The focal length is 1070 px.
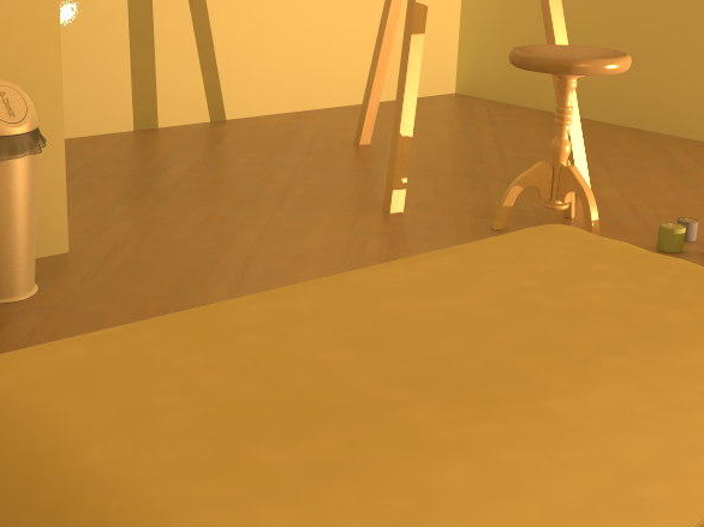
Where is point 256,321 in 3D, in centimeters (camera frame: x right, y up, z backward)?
(-12, -7, -136)

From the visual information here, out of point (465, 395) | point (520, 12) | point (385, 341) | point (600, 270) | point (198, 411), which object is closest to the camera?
point (198, 411)

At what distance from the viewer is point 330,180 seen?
151 inches

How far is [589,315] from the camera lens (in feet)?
4.69

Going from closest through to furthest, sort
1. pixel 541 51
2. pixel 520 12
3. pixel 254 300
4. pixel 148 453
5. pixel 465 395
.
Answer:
pixel 148 453 < pixel 465 395 < pixel 254 300 < pixel 541 51 < pixel 520 12

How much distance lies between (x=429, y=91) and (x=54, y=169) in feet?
10.4

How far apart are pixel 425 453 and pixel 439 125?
397cm

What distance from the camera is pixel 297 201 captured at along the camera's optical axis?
3.55 meters

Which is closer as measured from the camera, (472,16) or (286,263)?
(286,263)

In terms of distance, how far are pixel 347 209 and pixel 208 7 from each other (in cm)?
163

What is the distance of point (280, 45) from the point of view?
16.3ft

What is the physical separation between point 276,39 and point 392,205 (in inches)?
70.3

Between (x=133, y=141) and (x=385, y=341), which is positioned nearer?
(x=385, y=341)

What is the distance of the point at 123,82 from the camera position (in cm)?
446

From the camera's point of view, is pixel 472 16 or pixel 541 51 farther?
pixel 472 16

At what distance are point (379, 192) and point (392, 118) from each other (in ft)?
4.67

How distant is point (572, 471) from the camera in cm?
102

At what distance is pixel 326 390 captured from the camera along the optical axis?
117 centimetres

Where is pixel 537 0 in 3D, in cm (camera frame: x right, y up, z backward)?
(91, 130, -529)

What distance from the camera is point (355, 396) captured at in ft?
3.80

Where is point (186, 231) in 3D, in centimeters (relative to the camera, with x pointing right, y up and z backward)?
(-50, 10, -317)

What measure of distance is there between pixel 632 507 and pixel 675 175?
333 centimetres

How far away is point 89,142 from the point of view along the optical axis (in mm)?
4308
